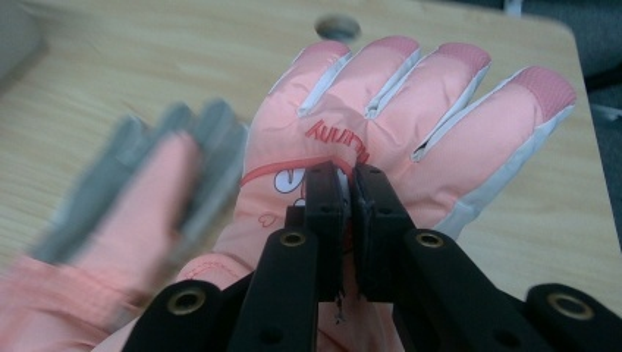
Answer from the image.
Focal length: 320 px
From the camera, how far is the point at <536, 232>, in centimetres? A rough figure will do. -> around 23 cm
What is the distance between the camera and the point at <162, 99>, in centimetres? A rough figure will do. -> around 29 cm
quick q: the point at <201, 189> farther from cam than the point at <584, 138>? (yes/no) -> no
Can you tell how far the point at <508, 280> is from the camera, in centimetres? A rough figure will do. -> around 21 cm
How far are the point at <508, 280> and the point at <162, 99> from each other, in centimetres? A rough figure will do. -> around 32 cm
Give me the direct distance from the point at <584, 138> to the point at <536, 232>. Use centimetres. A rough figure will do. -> around 11 cm
